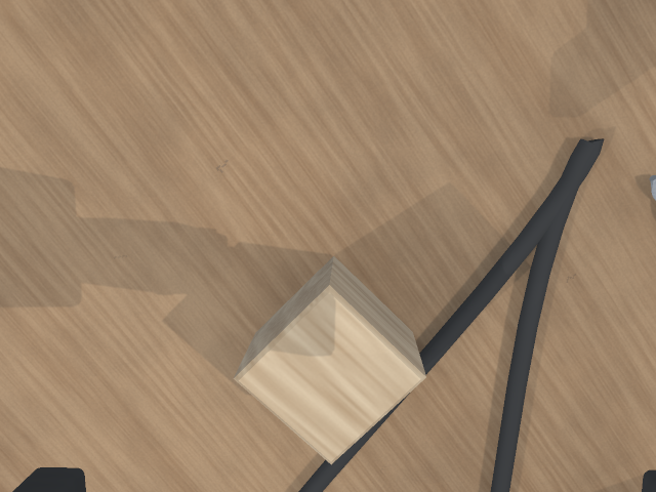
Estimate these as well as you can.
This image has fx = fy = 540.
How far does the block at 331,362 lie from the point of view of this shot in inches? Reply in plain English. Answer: It's roughly 6.2 inches from the lens.
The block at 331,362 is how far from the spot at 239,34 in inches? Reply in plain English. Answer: Close to 4.3 inches.
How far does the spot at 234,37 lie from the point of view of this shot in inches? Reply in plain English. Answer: About 7.1 inches.
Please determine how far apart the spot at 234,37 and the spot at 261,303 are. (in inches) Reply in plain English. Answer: 3.6 inches or so.
